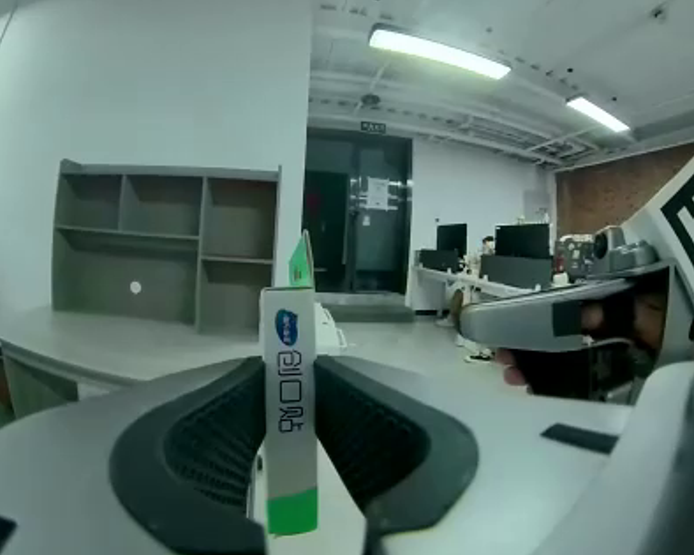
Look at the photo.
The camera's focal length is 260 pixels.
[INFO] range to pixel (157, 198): 80.0 cm
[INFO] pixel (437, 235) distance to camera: 363.9 cm
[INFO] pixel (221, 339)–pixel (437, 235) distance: 335.2 cm
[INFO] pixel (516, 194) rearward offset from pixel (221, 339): 367.1 cm
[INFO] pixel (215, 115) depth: 81.4 cm
